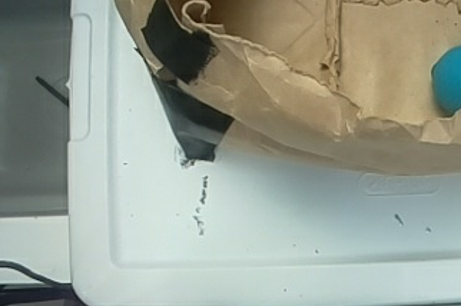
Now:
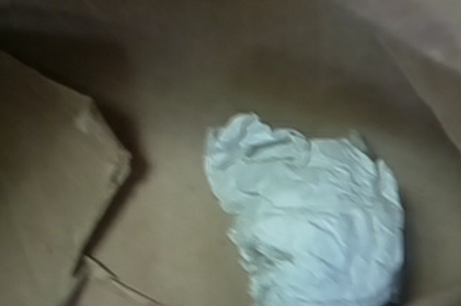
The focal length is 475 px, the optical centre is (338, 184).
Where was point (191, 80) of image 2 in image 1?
out of view
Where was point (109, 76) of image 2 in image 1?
out of view
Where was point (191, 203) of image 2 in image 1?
out of view
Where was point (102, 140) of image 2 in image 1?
out of view
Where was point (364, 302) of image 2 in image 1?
out of view
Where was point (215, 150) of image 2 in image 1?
out of view
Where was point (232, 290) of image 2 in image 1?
out of view
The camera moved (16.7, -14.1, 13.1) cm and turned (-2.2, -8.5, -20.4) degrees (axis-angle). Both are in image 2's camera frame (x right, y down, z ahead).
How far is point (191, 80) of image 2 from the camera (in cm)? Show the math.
Match in image 1: out of view, so can't triangulate
Depth ≈ 15.1 cm
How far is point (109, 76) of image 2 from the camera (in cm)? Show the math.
Match in image 1: out of view, so can't triangulate
Depth ≈ 15.5 cm
